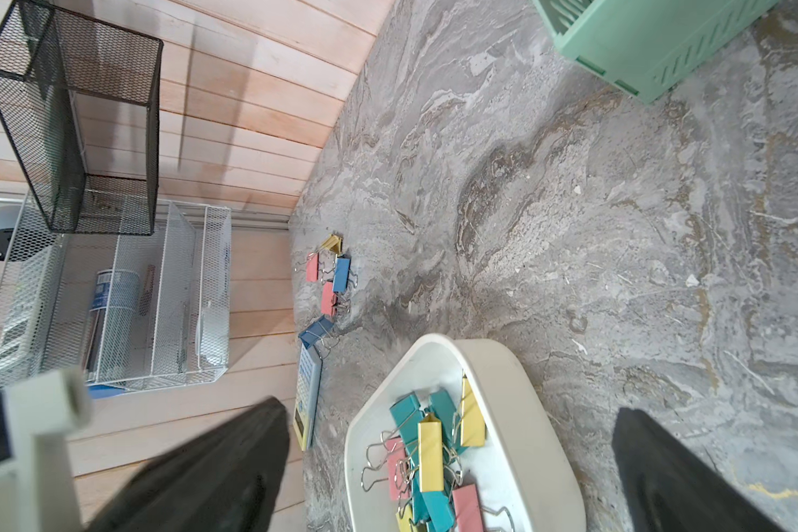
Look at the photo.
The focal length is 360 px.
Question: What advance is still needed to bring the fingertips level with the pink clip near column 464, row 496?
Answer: 4.4 in

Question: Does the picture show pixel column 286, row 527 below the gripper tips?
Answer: yes

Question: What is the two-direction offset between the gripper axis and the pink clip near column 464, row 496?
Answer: 0.3 in to the right and 9.4 in down

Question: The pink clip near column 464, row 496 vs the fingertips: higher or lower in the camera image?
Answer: lower

